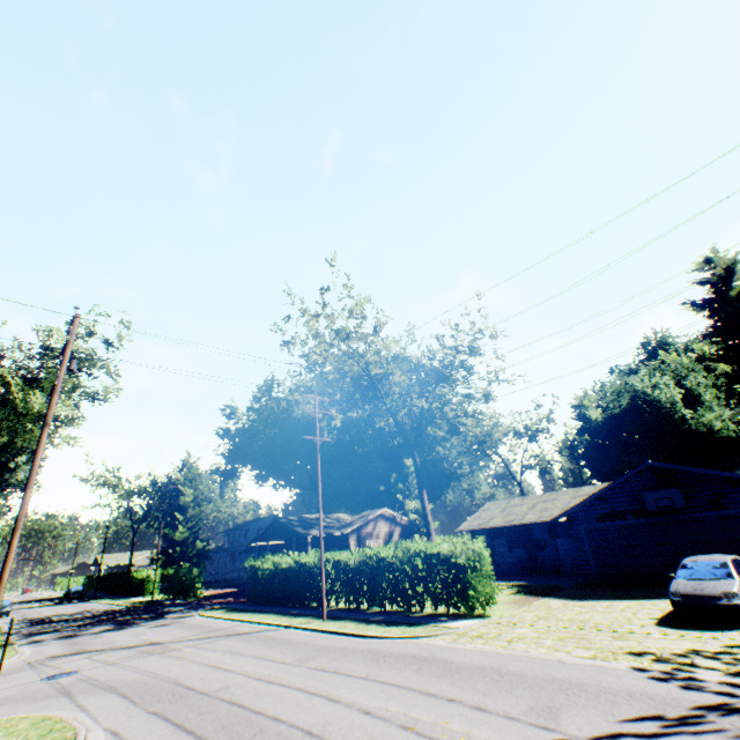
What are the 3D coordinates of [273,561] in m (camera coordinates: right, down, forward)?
(-6.81, 13.50, 26.09)

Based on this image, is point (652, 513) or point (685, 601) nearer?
point (685, 601)

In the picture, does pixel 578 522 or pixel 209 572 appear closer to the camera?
pixel 578 522

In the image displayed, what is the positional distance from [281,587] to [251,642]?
387 inches

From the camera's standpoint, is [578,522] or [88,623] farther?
[88,623]

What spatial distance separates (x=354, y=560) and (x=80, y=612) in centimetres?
3227

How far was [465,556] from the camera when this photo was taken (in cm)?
1588

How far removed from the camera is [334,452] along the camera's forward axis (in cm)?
5678

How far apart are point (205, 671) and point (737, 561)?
18.4 m

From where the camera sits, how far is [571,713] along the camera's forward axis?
6.85m

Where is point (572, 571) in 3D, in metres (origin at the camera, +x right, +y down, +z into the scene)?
(14.02, 13.94, 25.56)

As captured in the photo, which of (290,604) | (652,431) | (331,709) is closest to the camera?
(331,709)

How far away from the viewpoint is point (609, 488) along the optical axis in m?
20.9

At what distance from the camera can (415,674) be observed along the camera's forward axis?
31.6ft

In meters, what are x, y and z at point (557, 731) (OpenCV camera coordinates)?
(3.22, 6.19, 6.34)

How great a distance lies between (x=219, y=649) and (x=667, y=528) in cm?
2168

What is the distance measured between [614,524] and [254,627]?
19787mm

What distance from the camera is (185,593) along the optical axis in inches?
1398

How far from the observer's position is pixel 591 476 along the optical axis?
5891 cm

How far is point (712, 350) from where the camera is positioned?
1314 inches

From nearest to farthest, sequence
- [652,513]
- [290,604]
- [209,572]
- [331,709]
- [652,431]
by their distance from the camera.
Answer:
1. [331,709]
2. [652,513]
3. [290,604]
4. [652,431]
5. [209,572]

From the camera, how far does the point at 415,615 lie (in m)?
16.5

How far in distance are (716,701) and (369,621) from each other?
12.6 meters
